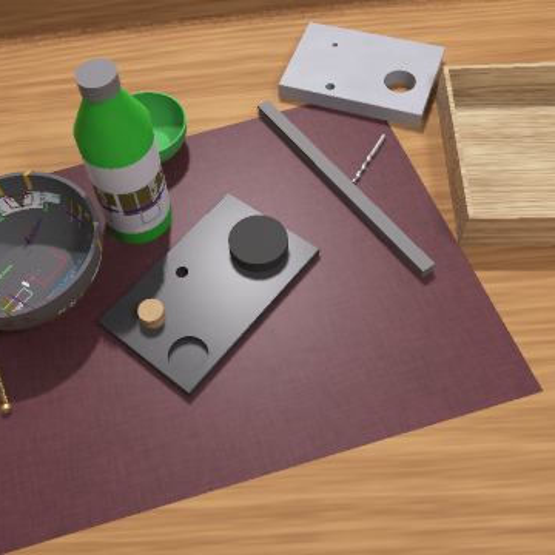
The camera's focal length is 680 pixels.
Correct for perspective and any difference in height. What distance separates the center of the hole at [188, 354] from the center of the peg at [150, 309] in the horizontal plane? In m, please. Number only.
0.045
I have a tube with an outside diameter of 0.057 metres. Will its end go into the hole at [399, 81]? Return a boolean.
False
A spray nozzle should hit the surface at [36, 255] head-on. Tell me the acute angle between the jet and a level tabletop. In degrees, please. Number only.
90
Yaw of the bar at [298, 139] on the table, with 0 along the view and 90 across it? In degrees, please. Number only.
34
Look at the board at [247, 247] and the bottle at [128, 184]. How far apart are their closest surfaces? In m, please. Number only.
0.022
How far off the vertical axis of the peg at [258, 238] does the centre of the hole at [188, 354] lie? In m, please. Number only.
0.112
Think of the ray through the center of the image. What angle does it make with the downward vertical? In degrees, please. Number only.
32
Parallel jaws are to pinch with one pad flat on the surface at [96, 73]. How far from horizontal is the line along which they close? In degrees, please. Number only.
90
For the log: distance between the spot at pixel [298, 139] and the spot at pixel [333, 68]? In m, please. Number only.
0.094
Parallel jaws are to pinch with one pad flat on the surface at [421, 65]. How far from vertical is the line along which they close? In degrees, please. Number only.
0
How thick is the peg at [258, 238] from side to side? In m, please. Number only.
0.049
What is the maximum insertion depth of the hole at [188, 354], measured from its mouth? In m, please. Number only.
0.006
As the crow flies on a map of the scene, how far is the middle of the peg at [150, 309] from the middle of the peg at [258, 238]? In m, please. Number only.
0.107
